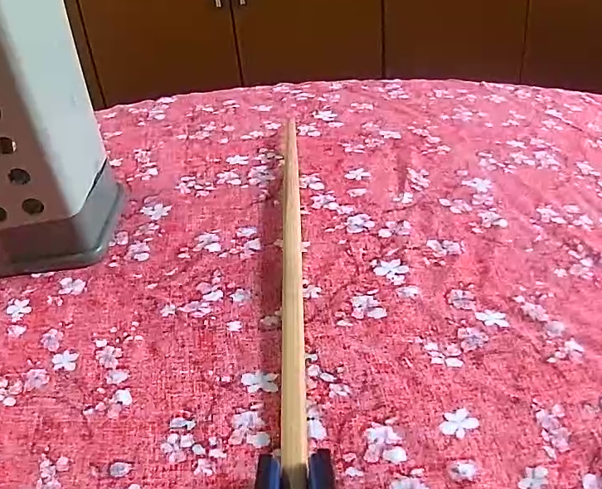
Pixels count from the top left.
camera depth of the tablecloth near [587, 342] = 14.9 cm
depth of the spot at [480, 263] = 18.3 cm
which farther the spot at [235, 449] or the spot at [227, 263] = the spot at [227, 263]
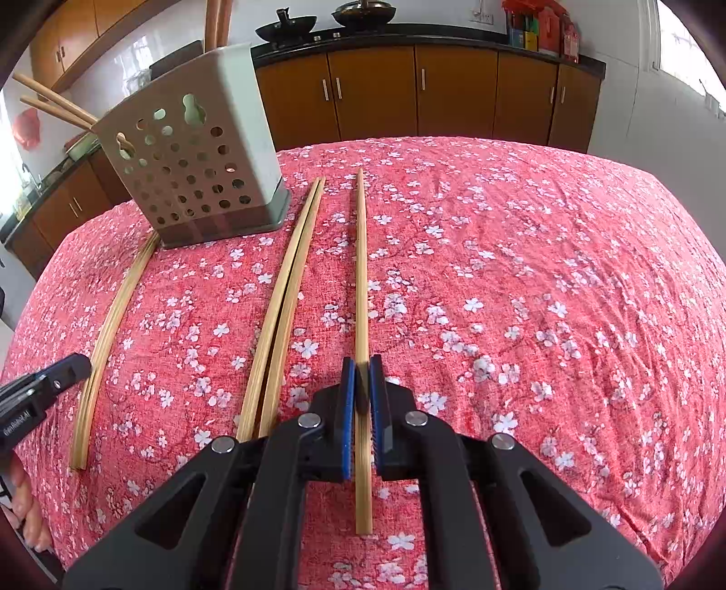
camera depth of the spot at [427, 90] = 100.3 cm
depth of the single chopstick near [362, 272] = 16.2 cm
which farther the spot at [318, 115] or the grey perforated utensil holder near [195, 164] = the spot at [318, 115]
